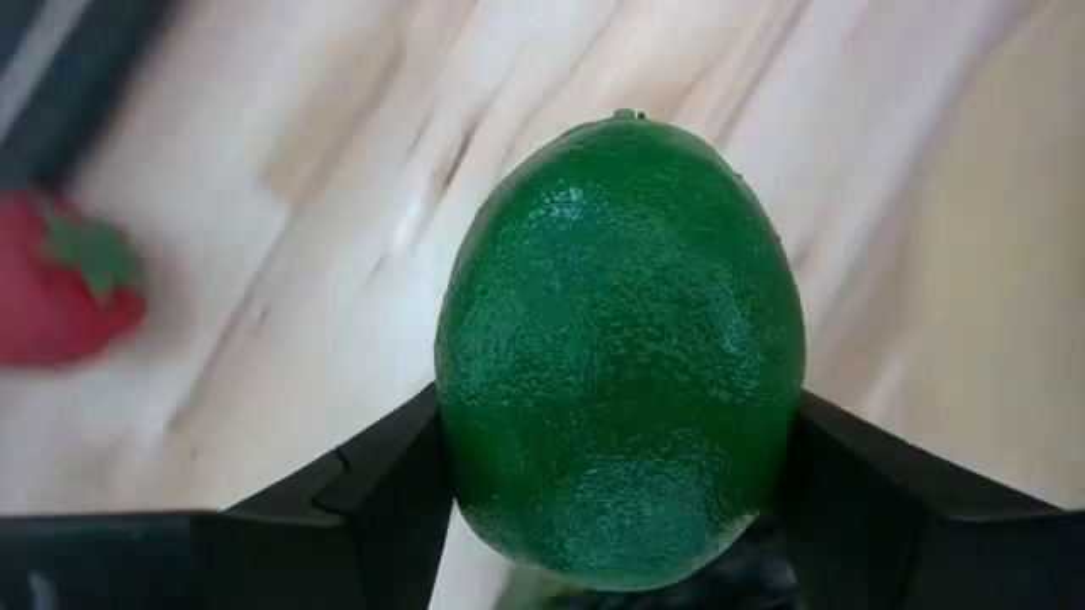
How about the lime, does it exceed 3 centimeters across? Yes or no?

yes

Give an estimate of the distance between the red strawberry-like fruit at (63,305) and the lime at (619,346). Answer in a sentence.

Going straight from the red strawberry-like fruit to the lime covers 21.2 centimeters.

